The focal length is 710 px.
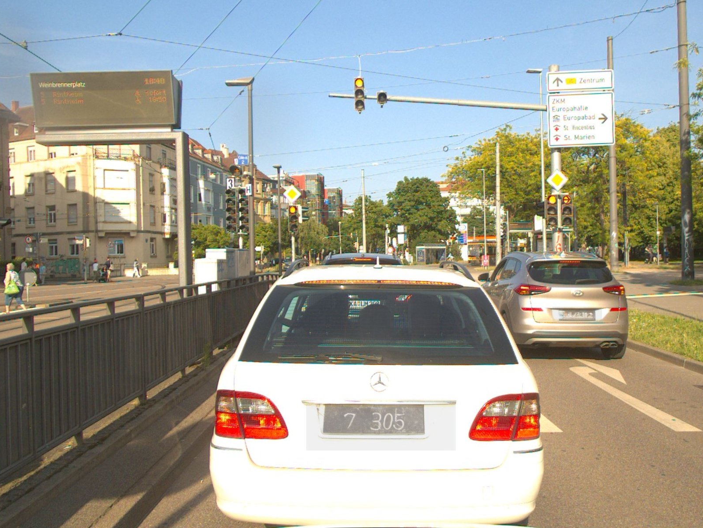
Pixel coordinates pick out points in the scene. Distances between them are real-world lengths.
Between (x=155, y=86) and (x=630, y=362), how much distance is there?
7.67 m

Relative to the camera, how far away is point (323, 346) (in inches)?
139

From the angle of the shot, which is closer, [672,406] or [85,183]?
[672,406]

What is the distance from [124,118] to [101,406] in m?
4.20

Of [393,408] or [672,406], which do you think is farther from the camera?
[672,406]

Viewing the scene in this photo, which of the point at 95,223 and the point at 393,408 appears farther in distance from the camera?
the point at 95,223

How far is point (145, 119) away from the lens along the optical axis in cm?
850

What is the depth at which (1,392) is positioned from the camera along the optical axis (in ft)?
12.9

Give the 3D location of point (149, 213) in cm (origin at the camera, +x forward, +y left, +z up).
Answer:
(7890, 2213, 527)

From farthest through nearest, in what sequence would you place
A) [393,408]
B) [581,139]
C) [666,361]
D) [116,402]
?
[581,139] > [666,361] > [116,402] > [393,408]

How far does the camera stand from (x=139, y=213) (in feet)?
251

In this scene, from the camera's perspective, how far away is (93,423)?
517cm

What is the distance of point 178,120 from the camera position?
8.62 m

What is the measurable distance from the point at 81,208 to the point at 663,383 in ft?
241

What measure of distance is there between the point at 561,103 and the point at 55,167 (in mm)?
68891

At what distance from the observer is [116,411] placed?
5630 mm

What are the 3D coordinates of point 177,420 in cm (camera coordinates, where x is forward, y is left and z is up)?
(629, 152, -131)

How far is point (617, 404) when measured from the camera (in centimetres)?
760

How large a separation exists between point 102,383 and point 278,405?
2637mm

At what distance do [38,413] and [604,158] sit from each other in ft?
142

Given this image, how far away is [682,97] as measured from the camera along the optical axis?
2936cm

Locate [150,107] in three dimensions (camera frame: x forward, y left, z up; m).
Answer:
(8.48, 2.38, 1.77)

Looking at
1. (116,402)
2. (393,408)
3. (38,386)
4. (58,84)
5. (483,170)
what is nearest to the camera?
(393,408)
